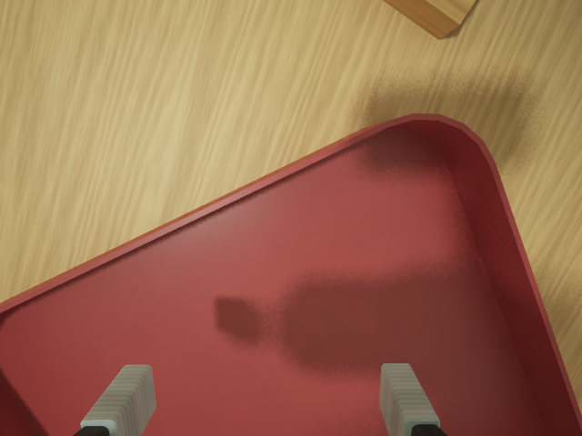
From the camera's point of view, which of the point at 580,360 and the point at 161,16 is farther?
the point at 580,360

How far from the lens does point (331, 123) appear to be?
159 mm

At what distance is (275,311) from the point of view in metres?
0.176

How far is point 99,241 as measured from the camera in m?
0.170

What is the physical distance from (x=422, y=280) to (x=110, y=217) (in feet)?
0.544

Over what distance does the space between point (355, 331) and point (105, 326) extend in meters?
0.135

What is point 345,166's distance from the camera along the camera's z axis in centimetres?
16.1

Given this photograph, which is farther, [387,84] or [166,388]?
[166,388]

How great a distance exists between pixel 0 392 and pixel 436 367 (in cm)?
24.4

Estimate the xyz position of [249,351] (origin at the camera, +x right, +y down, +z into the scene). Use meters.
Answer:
(-0.023, 0.074, 0.181)

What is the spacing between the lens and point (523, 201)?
16.8 centimetres

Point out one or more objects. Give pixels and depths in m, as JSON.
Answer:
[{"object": "tray", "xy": [307, 304], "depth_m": 0.175}]

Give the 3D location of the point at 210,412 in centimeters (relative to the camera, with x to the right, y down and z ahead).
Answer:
(-4.6, 11.2, 18.8)

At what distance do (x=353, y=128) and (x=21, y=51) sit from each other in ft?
0.522

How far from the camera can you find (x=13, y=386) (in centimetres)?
18.3

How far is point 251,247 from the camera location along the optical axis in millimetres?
169

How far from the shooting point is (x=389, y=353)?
182 mm
